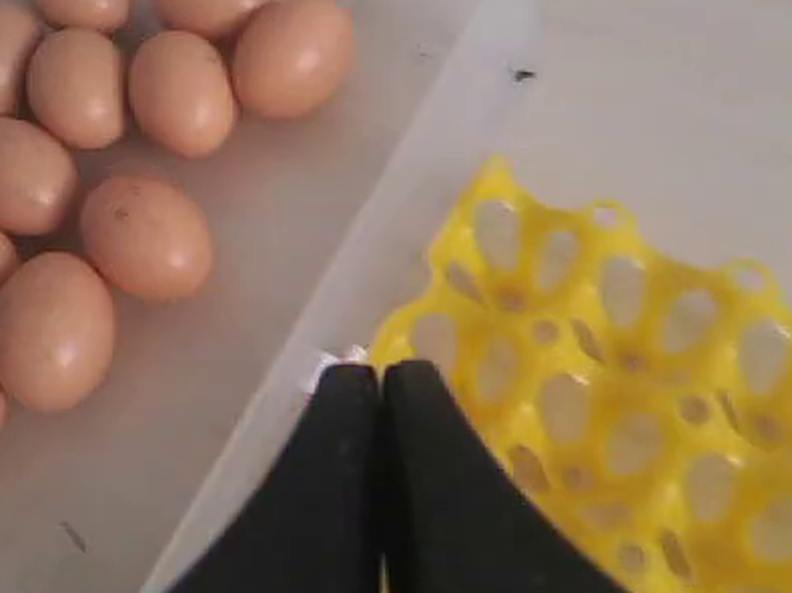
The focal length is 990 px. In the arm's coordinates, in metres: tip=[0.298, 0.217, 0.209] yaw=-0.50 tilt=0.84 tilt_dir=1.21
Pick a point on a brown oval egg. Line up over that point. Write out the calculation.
Brown oval egg: at (55, 311)
Going straight down, the gripper lands at: (456, 587)
Gap right in the picture ~ -0.134 m
Gap up in the picture ~ 0.084 m
Picture right, in the arm's axes = (cos(yaw), sin(yaw)) = (cos(-0.50), sin(-0.50)) = (0.878, -0.479)
Picture up, in the arm's axes = (-sin(yaw), cos(yaw)) = (0.479, 0.878)
Move = gap right * picture right + gap up * picture up = -0.134 * (0.878, -0.479) + 0.084 * (0.479, 0.878) = (-0.077, 0.138) m
New position = tip + move = (0.298, 0.217) + (-0.077, 0.138) = (0.221, 0.355) m
Distance to move = sqrt((-0.077)**2 + 0.138**2) = 0.158 m
Lined up already (within 0.02 m)? 0.158 >= 0.02, so no
